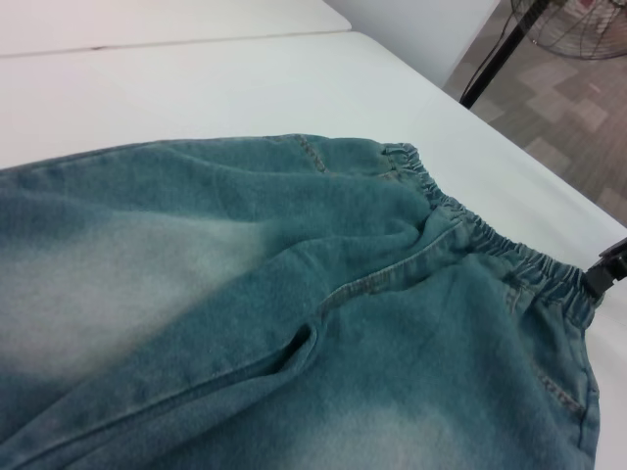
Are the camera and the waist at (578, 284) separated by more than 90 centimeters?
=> No
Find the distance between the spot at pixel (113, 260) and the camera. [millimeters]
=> 331 millimeters
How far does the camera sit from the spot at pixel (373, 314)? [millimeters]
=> 386 millimeters
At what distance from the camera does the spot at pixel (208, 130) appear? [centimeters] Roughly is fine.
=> 48 centimeters
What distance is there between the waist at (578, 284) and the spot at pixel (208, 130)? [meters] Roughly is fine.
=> 0.34 meters
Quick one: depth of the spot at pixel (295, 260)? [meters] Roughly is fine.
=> 0.36 meters
